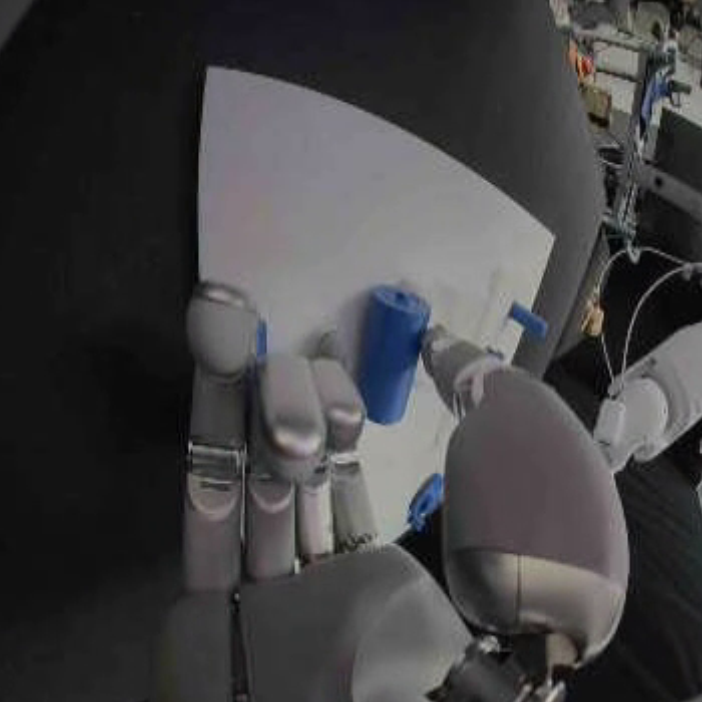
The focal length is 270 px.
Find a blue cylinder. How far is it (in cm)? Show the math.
Position in the image: (396, 321)
Edges: (362, 349), (415, 362)
Apparent size = √((415 − 362)² + (362 − 349)²) = 55 px
Physical size ≈ 3.0 cm
Depth = focal length × physical size ÷ apparent size = 270 × 3.0 ÷ 55 = 14.7 cm
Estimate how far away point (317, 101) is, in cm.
8.2
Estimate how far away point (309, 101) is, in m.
0.080
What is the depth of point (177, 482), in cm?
11.9
